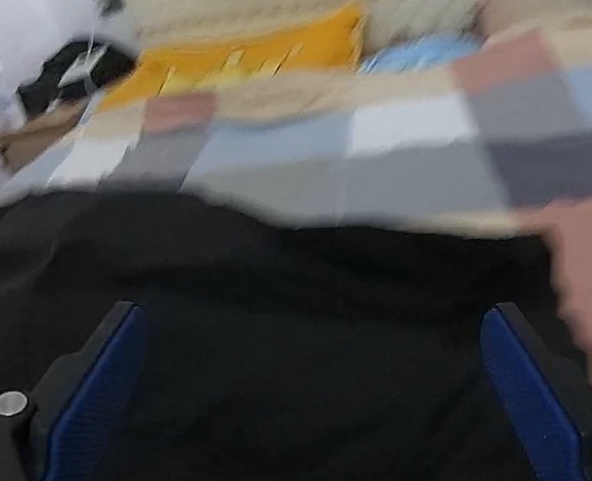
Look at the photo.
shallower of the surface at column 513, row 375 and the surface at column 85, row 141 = surface at column 513, row 375
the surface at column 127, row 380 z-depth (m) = 0.111
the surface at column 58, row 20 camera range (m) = 1.480
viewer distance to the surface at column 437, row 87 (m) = 0.760
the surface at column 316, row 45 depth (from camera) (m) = 0.927
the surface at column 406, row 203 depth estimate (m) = 0.541
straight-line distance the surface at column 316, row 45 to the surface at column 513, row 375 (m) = 0.938
